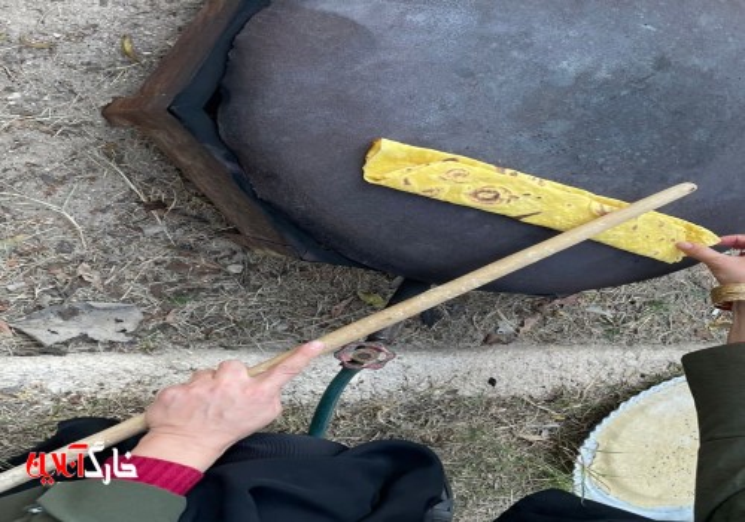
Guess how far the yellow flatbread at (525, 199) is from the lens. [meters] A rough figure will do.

1.3m

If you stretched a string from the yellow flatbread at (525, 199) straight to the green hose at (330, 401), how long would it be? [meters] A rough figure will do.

0.3m

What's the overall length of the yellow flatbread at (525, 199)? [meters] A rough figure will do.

0.3m

